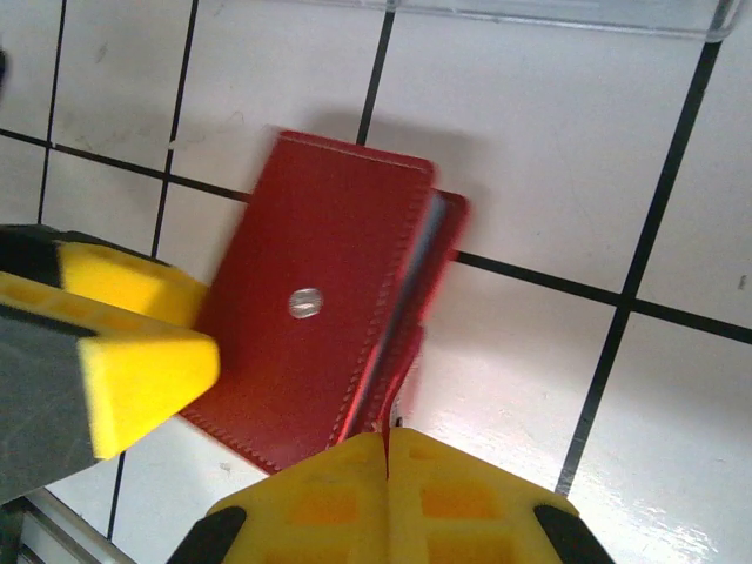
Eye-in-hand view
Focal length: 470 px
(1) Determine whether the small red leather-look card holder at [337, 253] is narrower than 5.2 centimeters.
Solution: no
